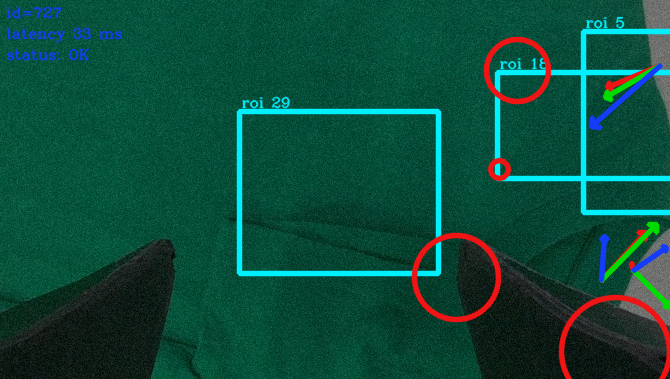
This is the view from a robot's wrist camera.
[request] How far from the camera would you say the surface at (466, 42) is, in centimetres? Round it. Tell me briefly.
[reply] I'd estimate 24 cm.
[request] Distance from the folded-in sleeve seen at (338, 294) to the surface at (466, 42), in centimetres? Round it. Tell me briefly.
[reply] 14 cm
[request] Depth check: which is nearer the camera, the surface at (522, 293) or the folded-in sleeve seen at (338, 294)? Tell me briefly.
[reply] Looks like the surface at (522, 293).
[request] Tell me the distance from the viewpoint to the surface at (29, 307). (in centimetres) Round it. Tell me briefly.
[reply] Estimated at 9 cm.
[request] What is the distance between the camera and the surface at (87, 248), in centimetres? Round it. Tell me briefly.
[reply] 23 cm from the camera.
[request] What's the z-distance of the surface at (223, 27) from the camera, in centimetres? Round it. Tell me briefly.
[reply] About 24 cm from the camera.
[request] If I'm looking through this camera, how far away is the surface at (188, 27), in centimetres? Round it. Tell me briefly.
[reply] That's 24 cm.
